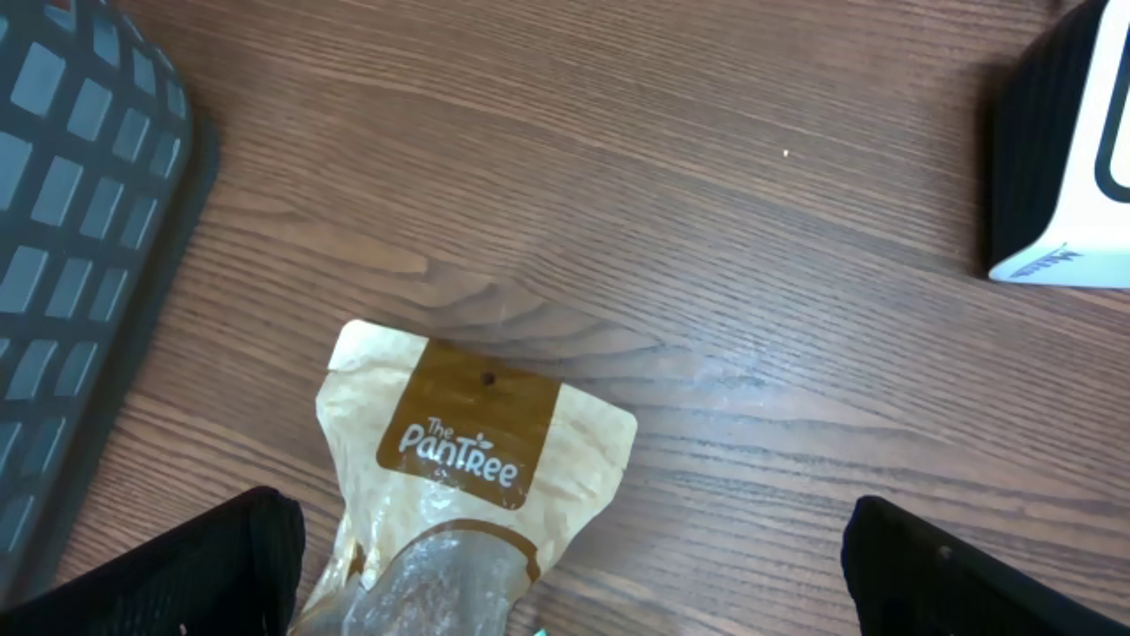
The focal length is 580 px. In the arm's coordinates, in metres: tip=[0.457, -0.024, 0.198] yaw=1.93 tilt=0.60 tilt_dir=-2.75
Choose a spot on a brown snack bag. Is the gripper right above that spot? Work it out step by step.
Brown snack bag: pixel (468, 460)
Going straight down, the gripper lands at: (574, 446)
Offset right in the image ≈ -0.046 m
Offset up in the image ≈ -0.005 m
Image right, in the arm's axes = (cos(yaw), sin(yaw)) = (cos(1.93), sin(1.93)) = (-0.352, 0.936)
Image up, in the arm's axes = (-sin(yaw), cos(yaw)) = (-0.936, -0.352)
Move = offset right × image right + offset up × image up = -0.046 × (-0.352, 0.936) + (-0.005) × (-0.936, -0.352) = (0.021, -0.041) m
New position = tip + move = (0.457, -0.024) + (0.021, -0.041) = (0.478, -0.065) m
Distance to move = √(0.021² + (-0.041)²) = 0.046 m
Lined up (within 0.02 m)? 0.046 ≥ 0.02, so no
